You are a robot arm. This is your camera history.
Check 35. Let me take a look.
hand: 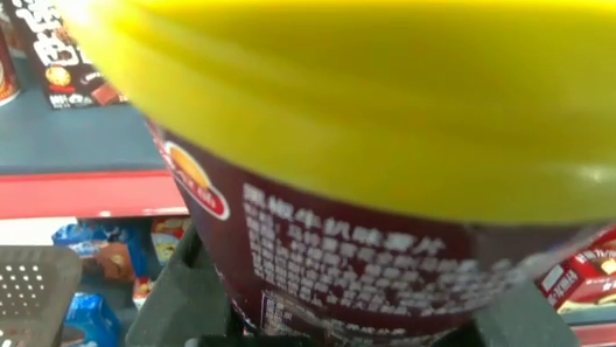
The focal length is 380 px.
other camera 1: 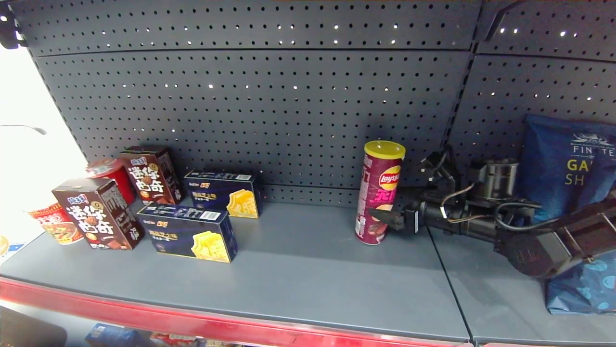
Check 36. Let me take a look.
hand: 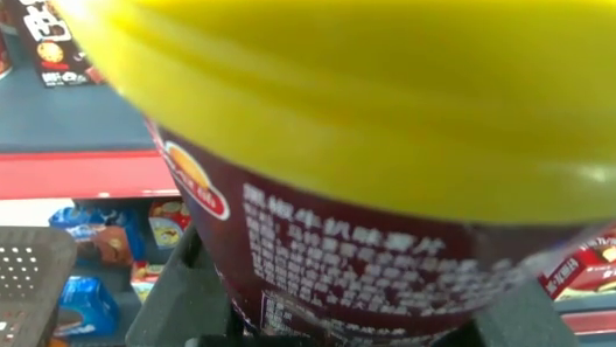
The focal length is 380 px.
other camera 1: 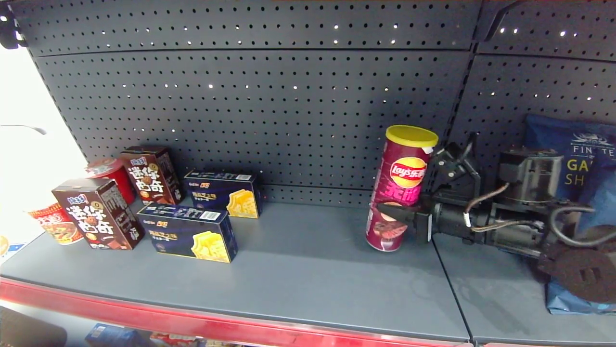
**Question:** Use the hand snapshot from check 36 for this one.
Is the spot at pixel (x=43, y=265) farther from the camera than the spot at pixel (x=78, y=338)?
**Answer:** No.

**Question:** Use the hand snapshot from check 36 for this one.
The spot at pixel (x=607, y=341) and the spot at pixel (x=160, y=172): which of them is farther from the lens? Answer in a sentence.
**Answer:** The spot at pixel (x=607, y=341) is the more distant one.

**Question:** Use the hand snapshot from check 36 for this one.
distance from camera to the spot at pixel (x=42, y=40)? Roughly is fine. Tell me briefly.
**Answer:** 337 mm or so.

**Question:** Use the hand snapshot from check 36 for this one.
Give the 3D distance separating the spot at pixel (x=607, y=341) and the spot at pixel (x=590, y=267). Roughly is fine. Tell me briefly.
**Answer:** Just about 190 mm.

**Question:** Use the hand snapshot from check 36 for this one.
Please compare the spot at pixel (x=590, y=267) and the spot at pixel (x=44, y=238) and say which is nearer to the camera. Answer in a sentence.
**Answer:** The spot at pixel (x=44, y=238) is the nearer one.

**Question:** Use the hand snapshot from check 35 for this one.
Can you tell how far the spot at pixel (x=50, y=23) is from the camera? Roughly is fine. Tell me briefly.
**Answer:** Around 329 mm.

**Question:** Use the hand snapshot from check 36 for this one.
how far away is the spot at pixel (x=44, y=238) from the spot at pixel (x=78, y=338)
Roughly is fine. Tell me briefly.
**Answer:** Roughly 366 mm.

